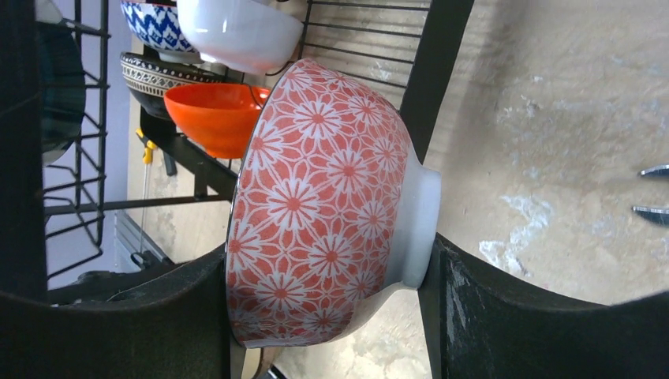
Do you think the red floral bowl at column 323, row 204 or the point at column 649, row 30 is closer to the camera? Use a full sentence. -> Comparing how far the red floral bowl at column 323, row 204 and the point at column 649, row 30 are from the camera, the nearer is the red floral bowl at column 323, row 204.
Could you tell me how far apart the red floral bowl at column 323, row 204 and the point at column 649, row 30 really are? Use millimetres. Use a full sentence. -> The distance from the red floral bowl at column 323, row 204 to the point at column 649, row 30 is 207 millimetres.
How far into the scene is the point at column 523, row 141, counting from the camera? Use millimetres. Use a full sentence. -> Seen from the camera, the point at column 523, row 141 lies at a depth of 221 millimetres.
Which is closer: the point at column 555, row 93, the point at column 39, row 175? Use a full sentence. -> Of the point at column 555, row 93 and the point at column 39, row 175, nearest the camera position is the point at column 39, row 175.
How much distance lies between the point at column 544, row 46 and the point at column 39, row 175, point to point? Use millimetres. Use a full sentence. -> The point at column 544, row 46 and the point at column 39, row 175 sit about 255 millimetres from each other.
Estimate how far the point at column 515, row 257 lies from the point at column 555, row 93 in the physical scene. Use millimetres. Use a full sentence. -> The real-world distance between the point at column 555, row 93 and the point at column 515, row 257 is approximately 107 millimetres.
